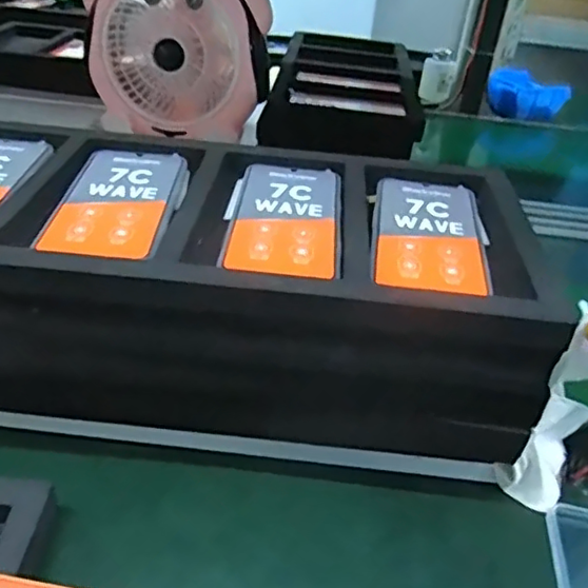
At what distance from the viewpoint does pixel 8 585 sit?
25.3cm

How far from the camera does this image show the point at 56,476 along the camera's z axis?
442mm

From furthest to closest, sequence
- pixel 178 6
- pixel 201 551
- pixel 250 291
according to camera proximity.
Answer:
pixel 178 6 → pixel 201 551 → pixel 250 291

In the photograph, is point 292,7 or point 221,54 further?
point 292,7

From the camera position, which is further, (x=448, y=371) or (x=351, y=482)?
(x=351, y=482)

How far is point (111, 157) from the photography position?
508 mm

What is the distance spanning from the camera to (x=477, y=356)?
0.378 metres

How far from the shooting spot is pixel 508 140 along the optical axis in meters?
1.304

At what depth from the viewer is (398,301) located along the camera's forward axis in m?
0.366

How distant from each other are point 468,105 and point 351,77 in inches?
13.56

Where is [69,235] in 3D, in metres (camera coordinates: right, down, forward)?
(-0.148, -0.038, 0.409)

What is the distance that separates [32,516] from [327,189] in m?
0.311

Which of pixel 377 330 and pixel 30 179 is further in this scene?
pixel 30 179

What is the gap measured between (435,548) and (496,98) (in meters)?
1.052

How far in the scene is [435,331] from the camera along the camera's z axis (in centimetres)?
37.0

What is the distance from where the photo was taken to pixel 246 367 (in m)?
0.399

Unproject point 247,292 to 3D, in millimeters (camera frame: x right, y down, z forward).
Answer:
(-27, -1, 359)

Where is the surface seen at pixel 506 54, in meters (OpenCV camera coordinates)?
(0.672, -0.759, 1.970)

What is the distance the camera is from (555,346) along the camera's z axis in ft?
1.200

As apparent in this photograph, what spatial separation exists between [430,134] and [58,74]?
723 millimetres

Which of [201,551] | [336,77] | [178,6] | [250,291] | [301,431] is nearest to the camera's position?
[250,291]

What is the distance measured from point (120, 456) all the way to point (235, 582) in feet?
0.441

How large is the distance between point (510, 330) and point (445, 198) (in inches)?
6.40
